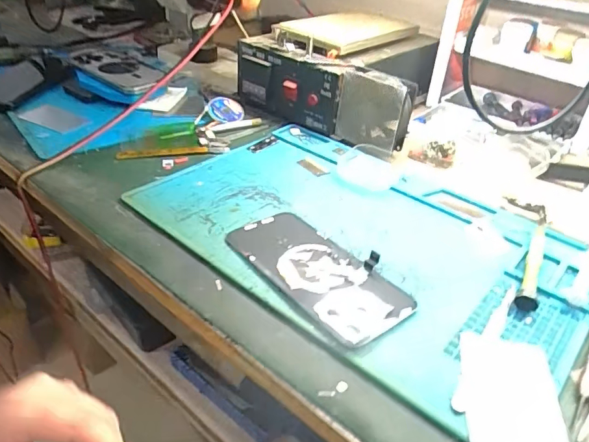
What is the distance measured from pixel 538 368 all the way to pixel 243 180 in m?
0.30

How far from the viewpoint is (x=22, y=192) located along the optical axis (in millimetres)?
473

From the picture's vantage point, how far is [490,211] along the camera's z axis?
1.483 feet

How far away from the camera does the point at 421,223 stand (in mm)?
432

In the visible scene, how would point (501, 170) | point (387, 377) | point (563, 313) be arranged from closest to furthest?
1. point (387, 377)
2. point (563, 313)
3. point (501, 170)

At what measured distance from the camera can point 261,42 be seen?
58.8 centimetres

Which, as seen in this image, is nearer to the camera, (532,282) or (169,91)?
(532,282)

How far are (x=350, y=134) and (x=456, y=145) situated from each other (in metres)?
0.13

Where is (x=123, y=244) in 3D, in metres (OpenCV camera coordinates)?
(-0.141, 0.020, 0.385)

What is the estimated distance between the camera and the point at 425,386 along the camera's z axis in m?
0.29

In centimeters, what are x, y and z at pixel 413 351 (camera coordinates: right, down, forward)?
(7.9, 8.6, 31.0)

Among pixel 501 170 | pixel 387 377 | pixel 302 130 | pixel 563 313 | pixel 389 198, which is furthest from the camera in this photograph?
pixel 302 130

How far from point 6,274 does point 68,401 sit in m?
0.95

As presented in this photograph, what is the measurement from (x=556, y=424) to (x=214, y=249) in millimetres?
265

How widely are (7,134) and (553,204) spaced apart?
0.60 m

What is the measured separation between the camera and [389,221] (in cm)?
42.9

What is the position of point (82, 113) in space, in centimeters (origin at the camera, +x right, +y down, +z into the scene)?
(-26.4, -13.4, 58.4)

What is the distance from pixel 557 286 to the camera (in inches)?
14.47

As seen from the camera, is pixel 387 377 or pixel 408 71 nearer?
pixel 387 377

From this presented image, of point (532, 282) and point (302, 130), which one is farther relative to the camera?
point (302, 130)

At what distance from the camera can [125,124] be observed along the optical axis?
540 millimetres

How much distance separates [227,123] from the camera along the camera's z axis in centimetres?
57.6

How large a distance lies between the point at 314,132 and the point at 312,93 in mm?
48
